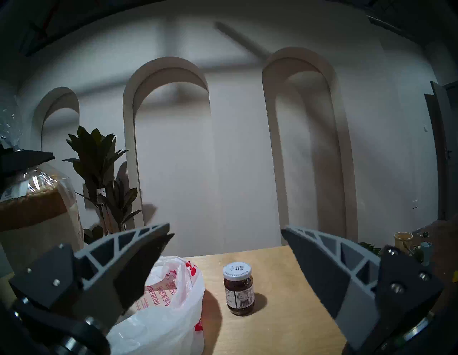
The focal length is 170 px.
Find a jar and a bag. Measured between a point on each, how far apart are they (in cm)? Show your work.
Jar: pixel (239, 287), depth ≈ 30.6 cm
Bag: pixel (164, 326), depth ≈ 21.1 cm
Difference in the image plane ≈ 11.1 cm
Depth difference = 30.6 − 21.1 = 9.5 cm
Straight-line distance = √(difference in the image plane² + depth difference²) = √(11.1² + 9.5²) = 14.6 cm
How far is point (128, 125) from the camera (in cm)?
158.0
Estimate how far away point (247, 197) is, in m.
1.515
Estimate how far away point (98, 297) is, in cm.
5.6
